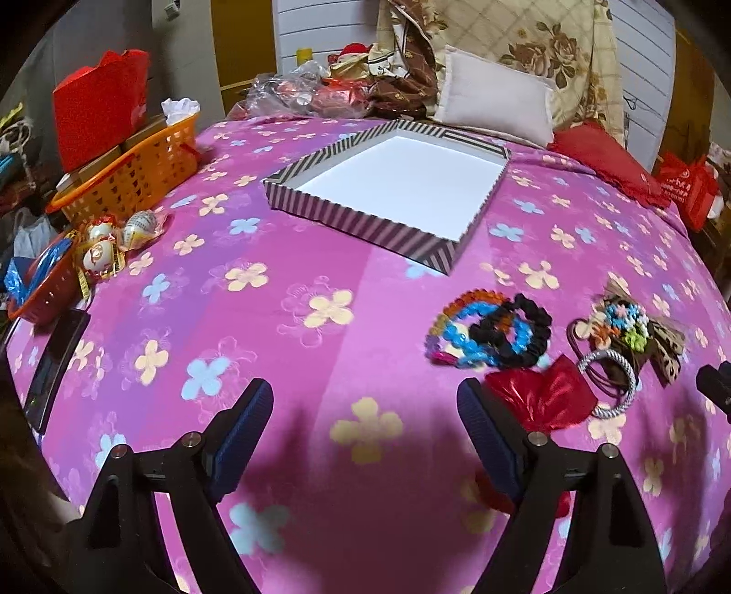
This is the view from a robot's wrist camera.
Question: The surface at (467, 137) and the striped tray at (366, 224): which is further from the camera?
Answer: The surface at (467, 137).

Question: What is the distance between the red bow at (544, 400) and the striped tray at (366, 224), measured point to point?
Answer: 7.8in.

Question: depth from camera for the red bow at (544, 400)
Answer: 5.5in.

